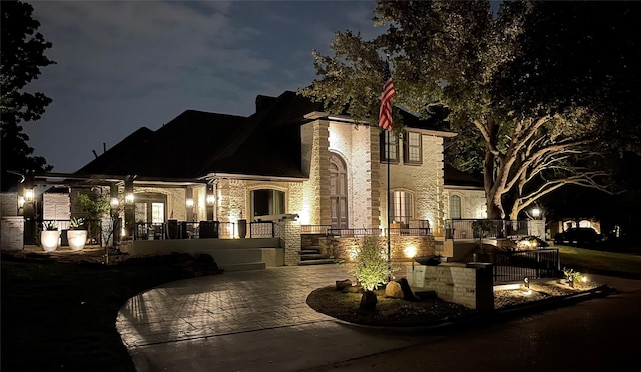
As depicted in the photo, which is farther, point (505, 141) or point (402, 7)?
point (505, 141)

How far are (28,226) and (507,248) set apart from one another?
21240 mm

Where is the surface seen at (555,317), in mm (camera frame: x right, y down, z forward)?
(5541, 3107, 12312)

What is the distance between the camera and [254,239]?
19.9 meters

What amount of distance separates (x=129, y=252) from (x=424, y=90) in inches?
560

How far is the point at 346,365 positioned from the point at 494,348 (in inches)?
112

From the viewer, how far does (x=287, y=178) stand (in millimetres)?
23812

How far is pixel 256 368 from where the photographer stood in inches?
309

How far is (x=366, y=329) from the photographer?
1058 centimetres

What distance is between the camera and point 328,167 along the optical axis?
2427 cm

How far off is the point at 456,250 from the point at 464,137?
42.2 feet

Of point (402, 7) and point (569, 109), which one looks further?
point (402, 7)

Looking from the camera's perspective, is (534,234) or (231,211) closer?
(231,211)

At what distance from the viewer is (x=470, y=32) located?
69.9 ft

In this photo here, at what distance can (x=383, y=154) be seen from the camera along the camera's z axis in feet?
87.8

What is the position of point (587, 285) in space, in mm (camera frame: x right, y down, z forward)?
(8599, 3211, 16812)

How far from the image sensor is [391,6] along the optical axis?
22406 millimetres

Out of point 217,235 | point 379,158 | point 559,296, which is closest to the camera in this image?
point 559,296

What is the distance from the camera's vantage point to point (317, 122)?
24.0 meters

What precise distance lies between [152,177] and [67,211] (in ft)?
19.4

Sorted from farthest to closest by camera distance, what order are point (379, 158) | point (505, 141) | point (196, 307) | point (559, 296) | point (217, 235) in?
1. point (505, 141)
2. point (379, 158)
3. point (217, 235)
4. point (559, 296)
5. point (196, 307)

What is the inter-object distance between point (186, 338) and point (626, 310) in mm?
10789

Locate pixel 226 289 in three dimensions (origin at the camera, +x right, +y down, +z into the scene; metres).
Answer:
(-2.55, 2.82, 14.21)
